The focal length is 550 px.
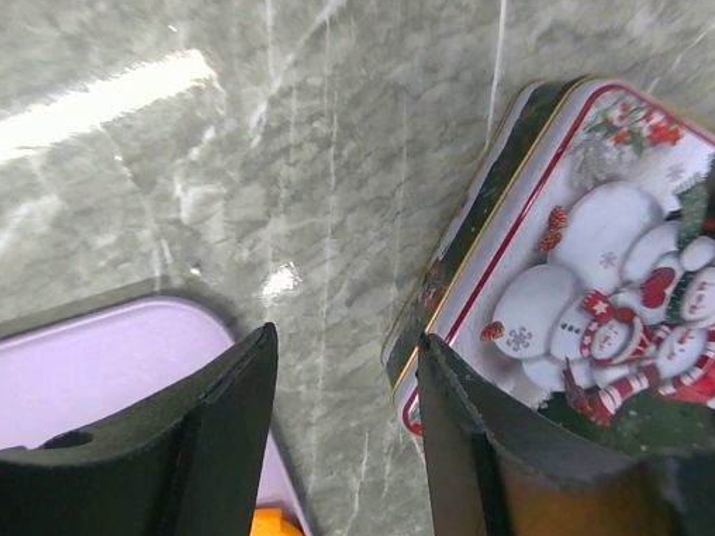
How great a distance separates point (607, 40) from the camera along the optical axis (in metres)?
0.259

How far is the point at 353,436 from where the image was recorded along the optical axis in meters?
0.310

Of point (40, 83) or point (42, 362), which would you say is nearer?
point (40, 83)

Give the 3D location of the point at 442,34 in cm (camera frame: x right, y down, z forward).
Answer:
(3.9, -10.6, 25.0)

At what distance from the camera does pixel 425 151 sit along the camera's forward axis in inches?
10.45

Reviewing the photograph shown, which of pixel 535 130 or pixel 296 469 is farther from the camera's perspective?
pixel 296 469

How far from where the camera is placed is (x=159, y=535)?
0.228 ft

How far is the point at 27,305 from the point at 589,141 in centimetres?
26.1

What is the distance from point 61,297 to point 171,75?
0.387 feet

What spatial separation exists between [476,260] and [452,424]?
0.139 metres

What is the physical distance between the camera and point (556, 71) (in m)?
0.261

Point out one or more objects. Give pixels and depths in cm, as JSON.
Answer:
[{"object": "tin", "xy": [624, 273], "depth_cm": 22.6}]

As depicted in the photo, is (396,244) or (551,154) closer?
(551,154)

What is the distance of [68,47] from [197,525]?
222 millimetres

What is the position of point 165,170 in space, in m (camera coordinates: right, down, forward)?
(-0.088, -0.044, 0.254)

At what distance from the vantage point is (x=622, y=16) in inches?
10.12

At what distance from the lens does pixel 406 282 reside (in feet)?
0.935

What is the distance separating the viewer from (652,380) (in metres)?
0.245
